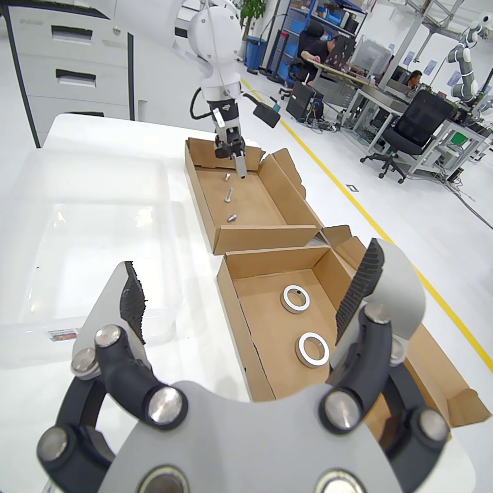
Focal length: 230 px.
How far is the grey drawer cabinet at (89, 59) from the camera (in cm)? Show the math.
Real size ≈ 39.2 cm
Edges: (18, 76), (130, 50)
Apparent size = sqrt((130 - 18)^2 + (76 - 50)^2) = 115 px
Depth = focal length * real size / apparent size = 230 * 39.2 / 115 = 78.4 cm
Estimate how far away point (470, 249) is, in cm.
241.0
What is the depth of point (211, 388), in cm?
29.1
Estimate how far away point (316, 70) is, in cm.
361.0
